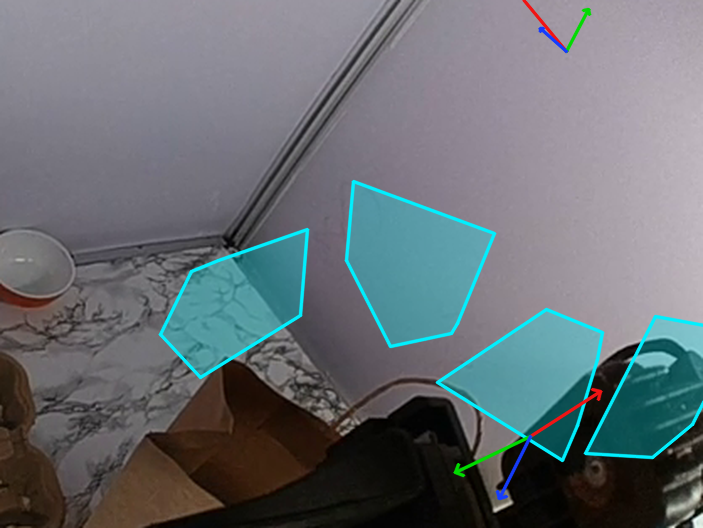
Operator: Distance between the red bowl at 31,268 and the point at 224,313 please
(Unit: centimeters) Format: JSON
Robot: {"result_cm": 31.2}
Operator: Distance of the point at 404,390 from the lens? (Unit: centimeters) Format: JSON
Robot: {"result_cm": 90.2}
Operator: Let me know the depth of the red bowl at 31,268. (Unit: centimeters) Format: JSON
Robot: {"result_cm": 65.6}
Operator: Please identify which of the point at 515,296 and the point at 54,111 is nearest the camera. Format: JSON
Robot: {"result": "point at 54,111"}
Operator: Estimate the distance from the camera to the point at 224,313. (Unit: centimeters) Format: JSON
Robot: {"result_cm": 86.9}
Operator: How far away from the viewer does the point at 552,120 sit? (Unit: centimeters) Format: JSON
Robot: {"result_cm": 73.0}
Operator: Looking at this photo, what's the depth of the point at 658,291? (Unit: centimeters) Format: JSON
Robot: {"result_cm": 67.7}
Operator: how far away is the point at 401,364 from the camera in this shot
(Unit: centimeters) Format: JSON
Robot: {"result_cm": 90.6}
